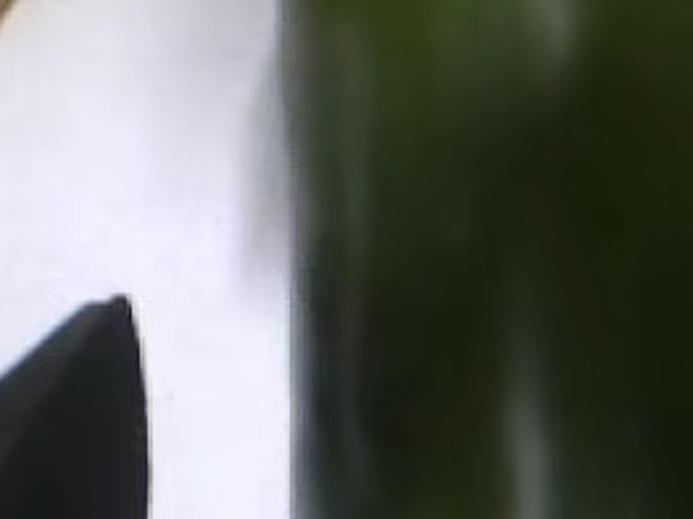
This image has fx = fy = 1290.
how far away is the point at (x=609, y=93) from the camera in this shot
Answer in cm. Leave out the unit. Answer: 8.6
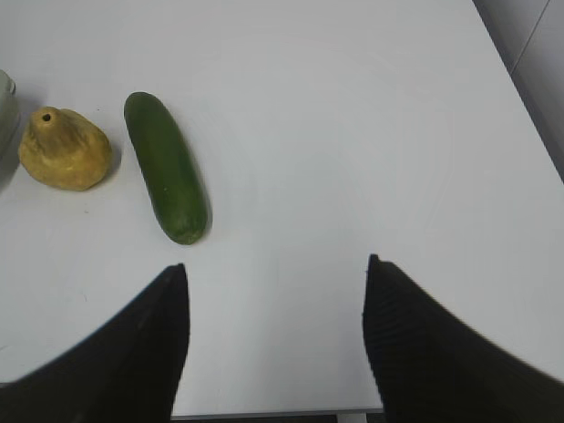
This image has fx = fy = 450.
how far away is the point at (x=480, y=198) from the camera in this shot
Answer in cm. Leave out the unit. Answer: 39.9
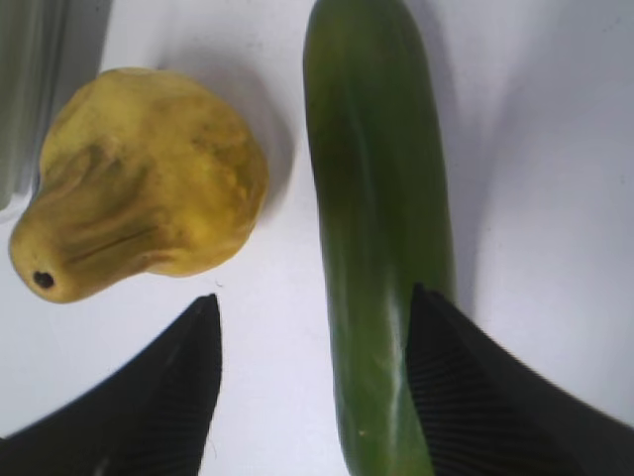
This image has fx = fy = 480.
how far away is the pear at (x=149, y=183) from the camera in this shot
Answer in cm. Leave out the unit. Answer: 14.0
